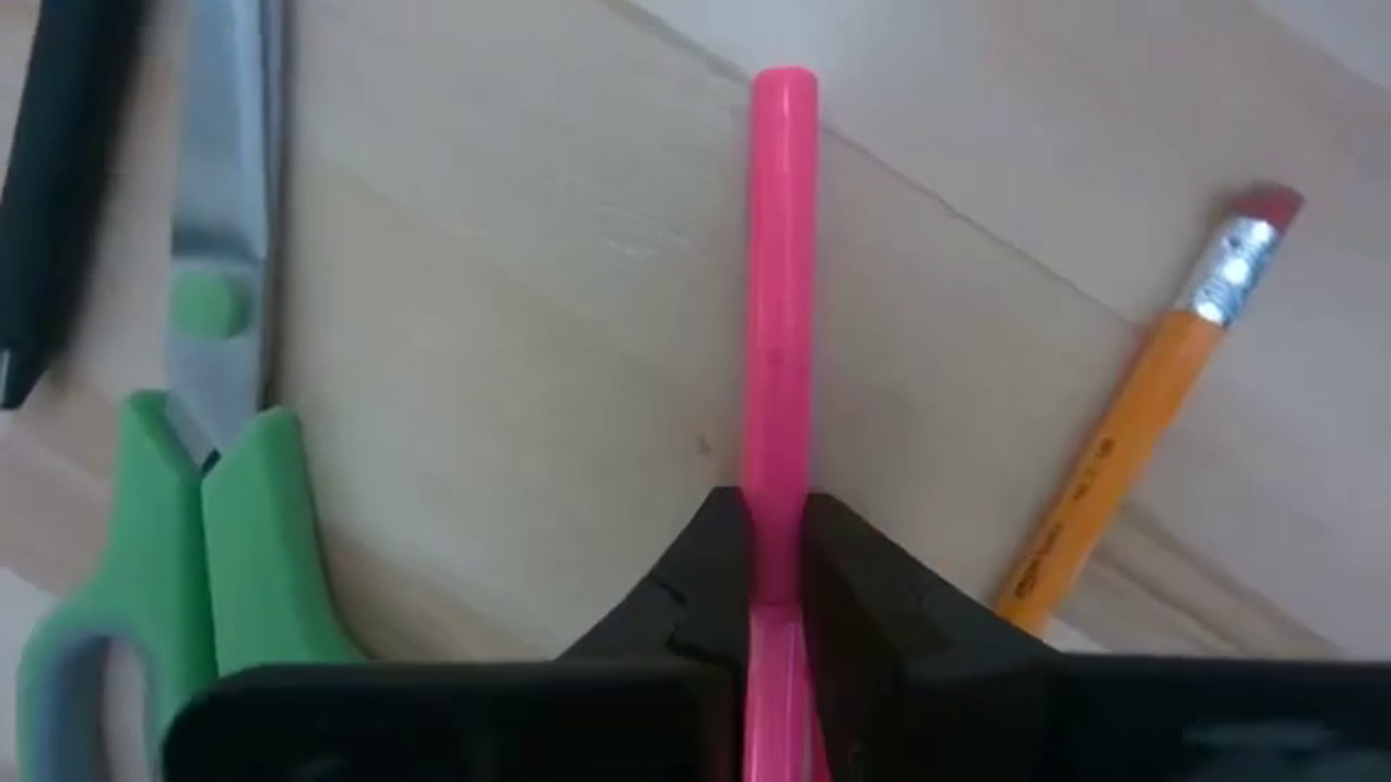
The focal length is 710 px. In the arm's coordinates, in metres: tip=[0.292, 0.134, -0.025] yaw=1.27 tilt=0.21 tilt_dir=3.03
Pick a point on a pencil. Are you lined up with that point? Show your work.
Pencil: at (1142, 424)
Spot straight below the gripper: (763, 515)
Error right in the picture ~ 0.051 m
Error up in the picture ~ 0.017 m
Picture right, in the arm's axes = (cos(yaw), sin(yaw)) = (cos(1.27), sin(1.27)) = (0.296, 0.955)
Picture up, in the arm's axes = (-sin(yaw), cos(yaw)) = (-0.955, 0.296)
Move = error right * picture right + error up * picture up = 0.051 * (0.296, 0.955) + 0.017 * (-0.955, 0.296) = (-0.001, 0.054) m
New position = tip + move = (0.292, 0.134) + (-0.001, 0.054) = (0.291, 0.188) m
Distance to move = sqrt((-0.001)**2 + 0.054**2) = 0.054 m
Lined up (within 0.02 m)? 0.054 >= 0.02, so no
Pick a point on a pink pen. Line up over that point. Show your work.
Pink pen: at (781, 307)
Spot straight below the gripper: (763, 515)
Error right in the picture ~ 0.001 m
Error up in the picture ~ 0.033 m
Picture right, in the arm's axes = (cos(yaw), sin(yaw)) = (cos(1.27), sin(1.27)) = (0.296, 0.955)
Picture up, in the arm's axes = (-sin(yaw), cos(yaw)) = (-0.955, 0.296)
Move = error right * picture right + error up * picture up = 0.001 * (0.296, 0.955) + 0.033 * (-0.955, 0.296) = (-0.031, 0.011) m
New position = tip + move = (0.292, 0.134) + (-0.031, 0.011) = (0.261, 0.145) m
Distance to move = sqrt((-0.031)**2 + 0.011**2) = 0.033 m
Lined up before moving (within 0.02 m)? 0.033 >= 0.02, so no
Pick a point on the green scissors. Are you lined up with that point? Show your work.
Green scissors: at (207, 500)
Spot straight below the gripper: (763, 515)
Error right in the picture ~ -0.081 m
Error up in the picture ~ 0.004 m
Picture right, in the arm's axes = (cos(yaw), sin(yaw)) = (cos(1.27), sin(1.27)) = (0.296, 0.955)
Picture up, in the arm's axes = (-sin(yaw), cos(yaw)) = (-0.955, 0.296)
Move = error right * picture right + error up * picture up = -0.081 * (0.296, 0.955) + 0.004 * (-0.955, 0.296) = (-0.028, -0.076) m
New position = tip + move = (0.292, 0.134) + (-0.028, -0.076) = (0.264, 0.058) m
Distance to move = sqrt((-0.028)**2 + (-0.076)**2) = 0.081 m
Lined up (within 0.02 m)? 0.081 >= 0.02, so no
